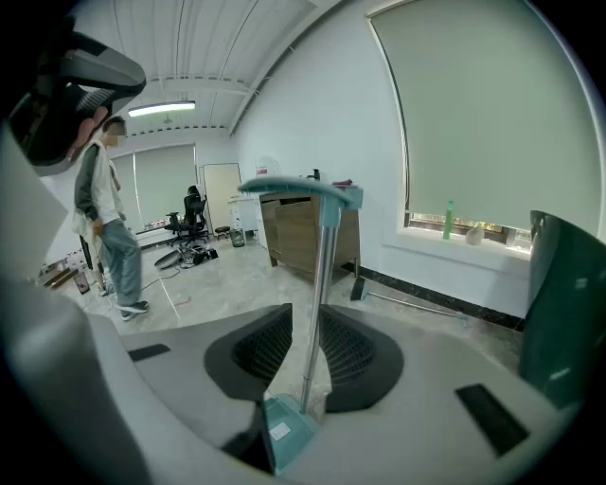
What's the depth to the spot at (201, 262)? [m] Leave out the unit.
1.82
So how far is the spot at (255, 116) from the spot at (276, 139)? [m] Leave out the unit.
1.14
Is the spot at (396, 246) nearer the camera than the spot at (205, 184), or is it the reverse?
spot at (396, 246)
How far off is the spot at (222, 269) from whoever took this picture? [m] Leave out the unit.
1.60
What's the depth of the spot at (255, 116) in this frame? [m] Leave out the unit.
2.16
